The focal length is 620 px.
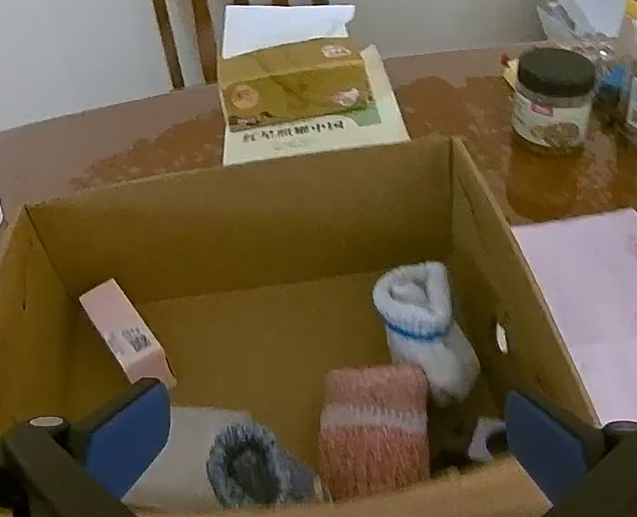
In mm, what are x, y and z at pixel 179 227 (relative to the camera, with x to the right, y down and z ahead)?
(-90, -20, 395)

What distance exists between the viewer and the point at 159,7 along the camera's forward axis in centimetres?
116.2

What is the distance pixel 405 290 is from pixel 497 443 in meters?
0.105

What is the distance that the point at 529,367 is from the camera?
293 millimetres

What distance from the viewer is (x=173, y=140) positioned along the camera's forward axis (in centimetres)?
60.4

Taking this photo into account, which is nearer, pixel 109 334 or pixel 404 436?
pixel 404 436

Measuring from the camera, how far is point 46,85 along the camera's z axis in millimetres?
1305

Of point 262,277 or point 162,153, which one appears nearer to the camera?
point 262,277

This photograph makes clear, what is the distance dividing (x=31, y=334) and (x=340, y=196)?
21.4 cm

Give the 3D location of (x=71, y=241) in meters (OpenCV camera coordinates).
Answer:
(-0.166, -0.011, 0.391)

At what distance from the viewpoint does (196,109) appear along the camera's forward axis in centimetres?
64.2

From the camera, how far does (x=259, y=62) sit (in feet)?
1.760

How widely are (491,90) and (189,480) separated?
1.632 feet

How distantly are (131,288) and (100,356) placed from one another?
5.4 cm

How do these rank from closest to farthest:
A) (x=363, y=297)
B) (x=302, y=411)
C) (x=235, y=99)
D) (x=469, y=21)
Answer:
(x=302, y=411) → (x=363, y=297) → (x=235, y=99) → (x=469, y=21)

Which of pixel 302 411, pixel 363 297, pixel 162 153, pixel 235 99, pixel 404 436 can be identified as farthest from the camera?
pixel 162 153

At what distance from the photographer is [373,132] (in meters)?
0.534

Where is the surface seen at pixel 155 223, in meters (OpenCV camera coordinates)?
(-0.105, -0.022, 0.392)

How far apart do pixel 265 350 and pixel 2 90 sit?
1239 mm

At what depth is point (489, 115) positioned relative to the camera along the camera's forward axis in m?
0.579

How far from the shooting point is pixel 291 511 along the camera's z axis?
0.702 ft

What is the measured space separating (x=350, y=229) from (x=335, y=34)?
0.239 metres

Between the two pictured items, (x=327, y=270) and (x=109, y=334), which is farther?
(x=327, y=270)
